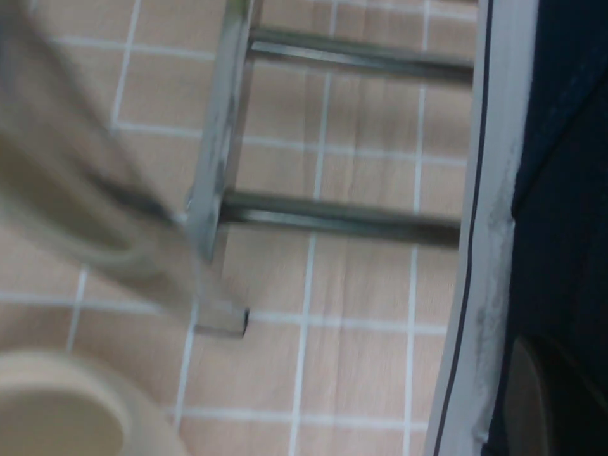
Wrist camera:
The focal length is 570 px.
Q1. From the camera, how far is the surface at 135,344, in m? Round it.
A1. Roughly 0.27 m.

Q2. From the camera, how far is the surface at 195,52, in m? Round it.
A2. Roughly 0.31 m.

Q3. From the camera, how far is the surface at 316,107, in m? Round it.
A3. Roughly 0.30 m.

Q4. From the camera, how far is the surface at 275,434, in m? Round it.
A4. Roughly 0.25 m.

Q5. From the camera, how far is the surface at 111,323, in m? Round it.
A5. Roughly 0.27 m.

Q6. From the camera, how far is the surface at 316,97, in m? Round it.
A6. Roughly 0.30 m.

